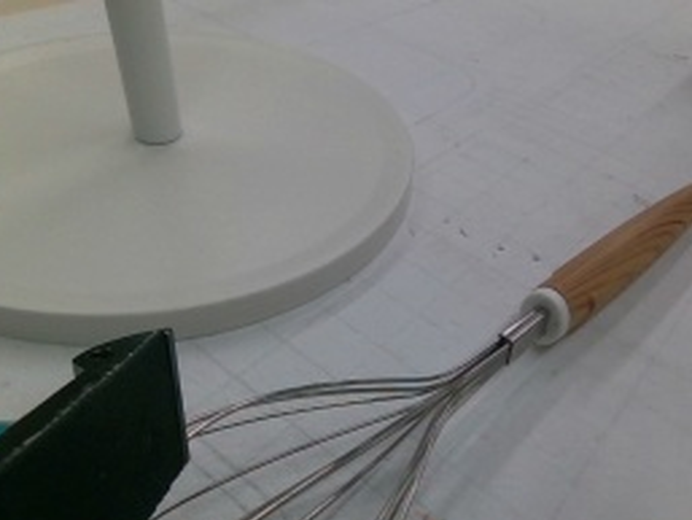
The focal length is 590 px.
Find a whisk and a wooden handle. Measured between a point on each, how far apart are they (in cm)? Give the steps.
Whisk: at (413, 402), depth ≈ 17.3 cm
Wooden handle: at (596, 276), depth ≈ 19.4 cm
Difference across the image ≈ 7.2 cm
Depth difference = 19.4 - 17.3 = 2.1 cm
Straight-line distance = √(difference across the image² + depth difference²) = √(7.2² + 2.1²) = 7.5 cm
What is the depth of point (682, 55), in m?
0.413
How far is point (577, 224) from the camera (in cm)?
24.8
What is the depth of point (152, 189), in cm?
21.3
